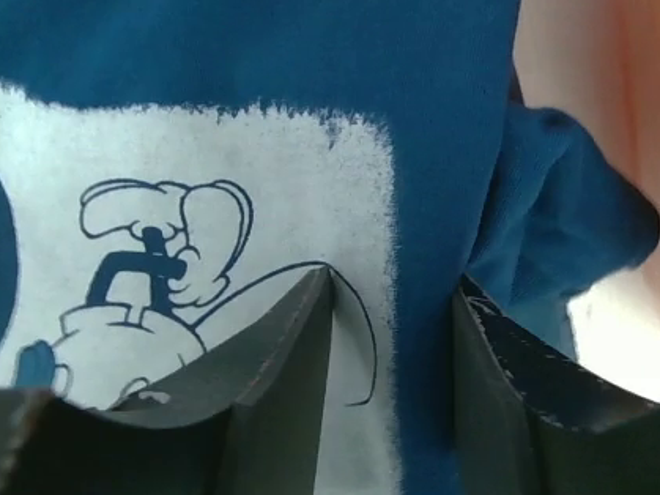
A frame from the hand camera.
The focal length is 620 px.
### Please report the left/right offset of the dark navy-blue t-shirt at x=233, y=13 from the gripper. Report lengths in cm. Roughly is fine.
left 4 centimetres

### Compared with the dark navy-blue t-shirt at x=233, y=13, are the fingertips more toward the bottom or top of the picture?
bottom

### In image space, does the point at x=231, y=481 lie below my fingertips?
yes

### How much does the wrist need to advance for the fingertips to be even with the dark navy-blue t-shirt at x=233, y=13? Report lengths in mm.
55 millimetres

